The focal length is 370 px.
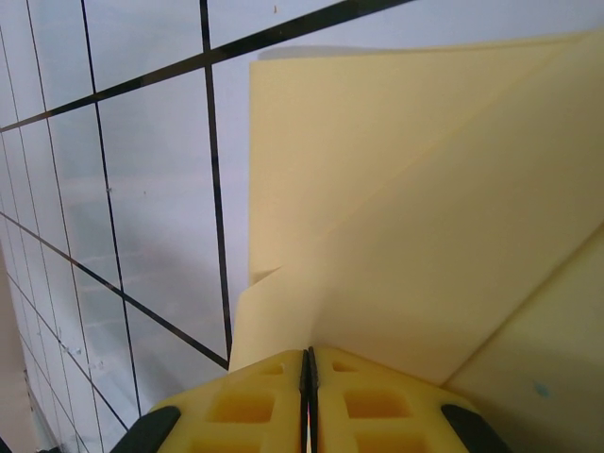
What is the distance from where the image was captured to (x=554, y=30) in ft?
0.165

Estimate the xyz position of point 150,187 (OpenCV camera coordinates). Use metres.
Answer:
(-0.061, -0.017, 0.150)

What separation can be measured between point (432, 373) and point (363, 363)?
0.014 metres

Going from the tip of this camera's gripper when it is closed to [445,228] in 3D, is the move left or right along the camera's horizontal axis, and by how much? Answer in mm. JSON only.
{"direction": "right", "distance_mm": 24}

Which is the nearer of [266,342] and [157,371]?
[266,342]

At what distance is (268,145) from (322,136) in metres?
0.018

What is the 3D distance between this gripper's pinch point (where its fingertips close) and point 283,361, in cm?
1.5

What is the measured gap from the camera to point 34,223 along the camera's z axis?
13.39 inches

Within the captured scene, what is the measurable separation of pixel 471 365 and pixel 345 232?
35 millimetres

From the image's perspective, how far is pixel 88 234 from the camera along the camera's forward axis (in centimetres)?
22.4

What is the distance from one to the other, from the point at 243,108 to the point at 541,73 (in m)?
0.069

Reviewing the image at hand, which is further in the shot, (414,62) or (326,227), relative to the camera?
(326,227)

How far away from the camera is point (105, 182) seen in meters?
0.186

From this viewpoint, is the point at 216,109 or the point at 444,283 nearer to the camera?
the point at 444,283

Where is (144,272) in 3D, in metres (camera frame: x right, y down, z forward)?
(-0.072, 0.019, 0.170)

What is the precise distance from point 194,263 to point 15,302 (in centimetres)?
59.5

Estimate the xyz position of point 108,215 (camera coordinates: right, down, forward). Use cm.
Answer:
(-10.0, -0.8, 19.2)

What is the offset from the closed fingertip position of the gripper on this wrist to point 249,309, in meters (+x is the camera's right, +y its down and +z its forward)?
(-0.018, -0.011, 0.019)

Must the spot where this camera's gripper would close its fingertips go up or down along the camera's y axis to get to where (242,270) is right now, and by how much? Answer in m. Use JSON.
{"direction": "up", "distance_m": 0.022}

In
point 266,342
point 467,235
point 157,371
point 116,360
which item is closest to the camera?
point 467,235

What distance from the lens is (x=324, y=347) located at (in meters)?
0.092

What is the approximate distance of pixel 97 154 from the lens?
0.613 ft

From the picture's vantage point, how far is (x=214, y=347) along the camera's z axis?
135mm

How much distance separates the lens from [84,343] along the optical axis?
11.14 inches

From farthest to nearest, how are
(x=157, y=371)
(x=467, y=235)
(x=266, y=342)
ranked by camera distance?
(x=157, y=371), (x=266, y=342), (x=467, y=235)

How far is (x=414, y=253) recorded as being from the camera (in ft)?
0.234

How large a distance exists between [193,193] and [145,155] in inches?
1.48
